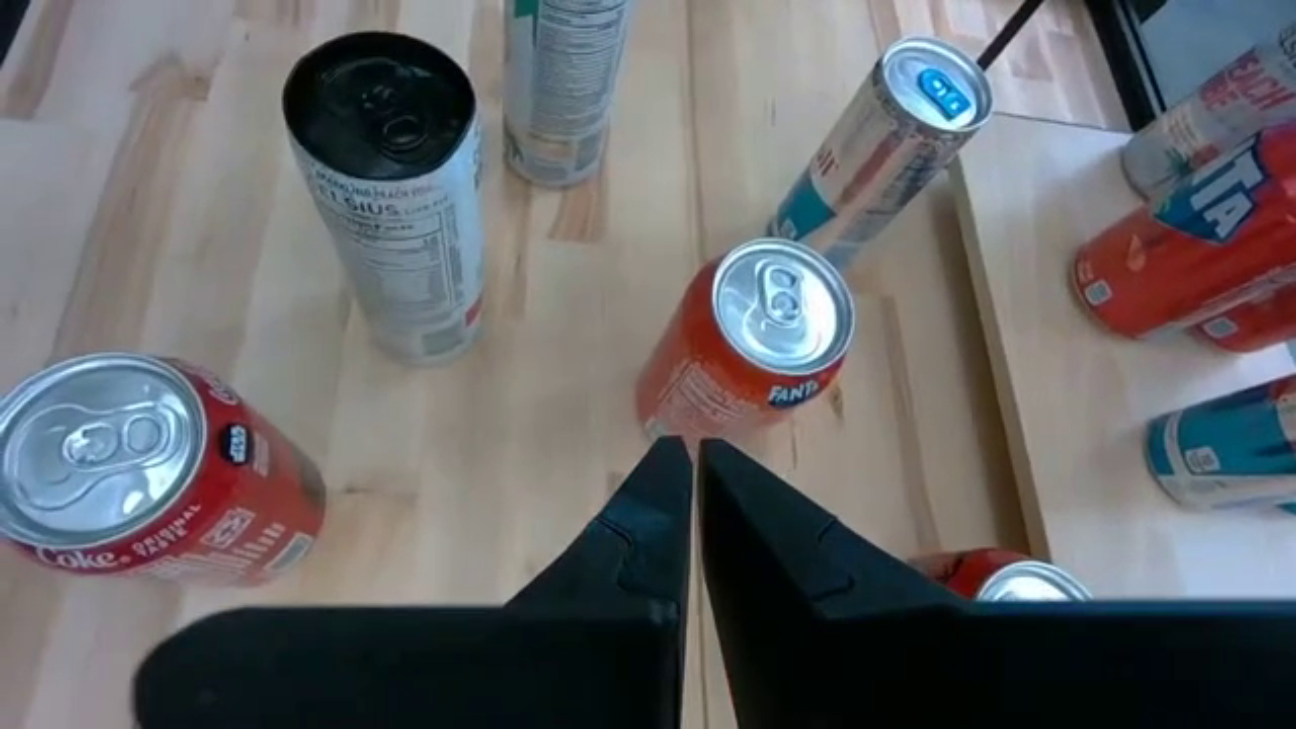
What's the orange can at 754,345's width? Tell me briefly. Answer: 60 mm, roughly.
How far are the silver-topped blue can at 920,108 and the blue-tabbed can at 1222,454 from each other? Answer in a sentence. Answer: They're about 213 mm apart.
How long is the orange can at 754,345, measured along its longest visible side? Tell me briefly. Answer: Roughly 88 mm.
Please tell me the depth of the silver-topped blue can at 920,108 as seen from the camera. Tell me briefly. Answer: Around 271 mm.
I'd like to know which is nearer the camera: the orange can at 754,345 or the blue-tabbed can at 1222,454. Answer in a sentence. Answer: The orange can is nearer the lens.
